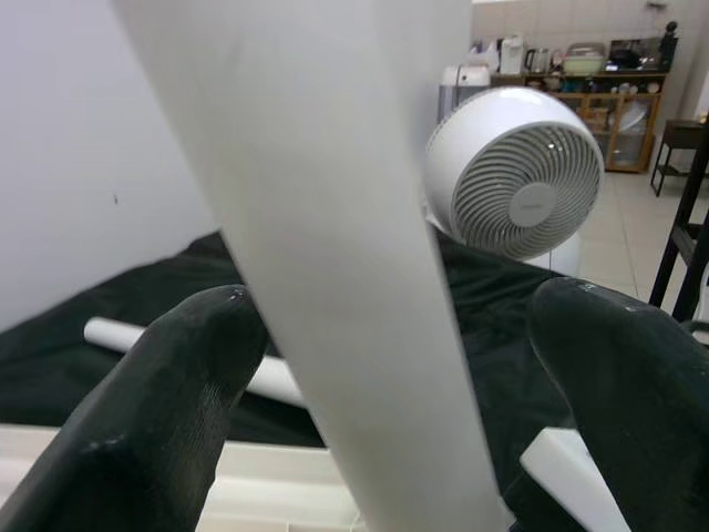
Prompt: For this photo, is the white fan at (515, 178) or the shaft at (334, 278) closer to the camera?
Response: the shaft

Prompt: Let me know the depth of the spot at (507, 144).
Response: about 0.644 m

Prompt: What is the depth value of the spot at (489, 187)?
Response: about 0.677 m

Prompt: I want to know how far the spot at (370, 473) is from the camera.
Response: about 0.089 m

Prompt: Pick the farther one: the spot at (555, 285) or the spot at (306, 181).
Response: the spot at (555, 285)

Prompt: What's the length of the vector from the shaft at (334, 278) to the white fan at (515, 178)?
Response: about 0.648 m

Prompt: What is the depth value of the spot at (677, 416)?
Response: about 0.061 m

